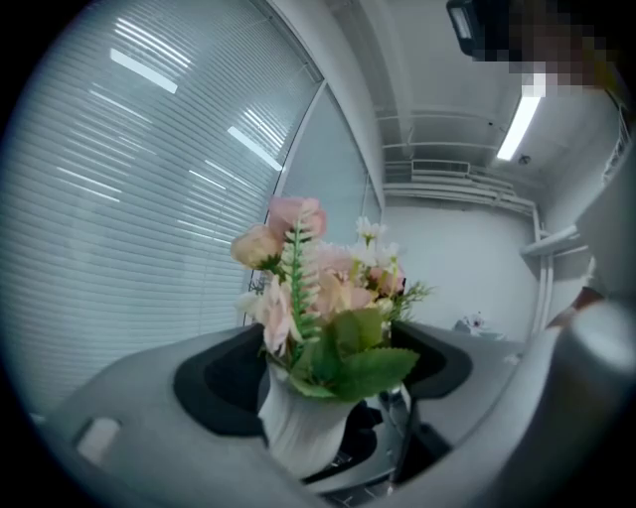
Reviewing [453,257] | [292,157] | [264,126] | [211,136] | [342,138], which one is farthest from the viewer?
[453,257]

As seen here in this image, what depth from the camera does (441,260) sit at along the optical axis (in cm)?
213.9

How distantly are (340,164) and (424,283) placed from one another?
2.261 metres

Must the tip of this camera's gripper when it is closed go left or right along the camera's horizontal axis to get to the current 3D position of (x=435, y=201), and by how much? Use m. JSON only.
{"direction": "right", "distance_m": 2.178}

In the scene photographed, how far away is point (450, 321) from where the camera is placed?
6.123 feet

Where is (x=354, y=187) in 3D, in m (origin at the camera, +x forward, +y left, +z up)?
(1.303, -0.303, 0.615)

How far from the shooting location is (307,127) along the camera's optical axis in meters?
0.668

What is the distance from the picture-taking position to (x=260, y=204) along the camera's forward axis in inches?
21.53

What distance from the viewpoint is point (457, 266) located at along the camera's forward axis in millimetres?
2016

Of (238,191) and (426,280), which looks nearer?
(238,191)

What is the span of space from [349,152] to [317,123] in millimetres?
489

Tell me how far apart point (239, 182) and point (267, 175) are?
0.130 metres

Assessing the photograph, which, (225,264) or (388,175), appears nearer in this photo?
(225,264)

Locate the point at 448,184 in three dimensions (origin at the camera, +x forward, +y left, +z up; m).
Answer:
(1.844, -2.036, 1.112)

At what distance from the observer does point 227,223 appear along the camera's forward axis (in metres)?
0.448

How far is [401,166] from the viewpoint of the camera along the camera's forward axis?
2251 mm

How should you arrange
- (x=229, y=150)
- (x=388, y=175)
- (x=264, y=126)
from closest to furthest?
(x=229, y=150) < (x=264, y=126) < (x=388, y=175)

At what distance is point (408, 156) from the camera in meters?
2.052

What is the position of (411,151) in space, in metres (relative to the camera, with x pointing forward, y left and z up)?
(1.929, -1.462, 1.655)

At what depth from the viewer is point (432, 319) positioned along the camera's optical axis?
198.7cm

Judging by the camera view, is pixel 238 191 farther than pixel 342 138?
No

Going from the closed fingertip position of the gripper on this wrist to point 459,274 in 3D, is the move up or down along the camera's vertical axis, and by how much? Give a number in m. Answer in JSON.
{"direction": "down", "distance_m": 0.305}

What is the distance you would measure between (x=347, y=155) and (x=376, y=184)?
1.005 metres

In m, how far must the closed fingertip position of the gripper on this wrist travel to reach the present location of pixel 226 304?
0.527

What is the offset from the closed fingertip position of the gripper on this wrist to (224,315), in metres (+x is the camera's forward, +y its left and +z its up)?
(0.360, 0.366, -0.175)

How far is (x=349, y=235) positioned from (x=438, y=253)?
1.946 meters

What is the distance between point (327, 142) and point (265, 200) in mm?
642
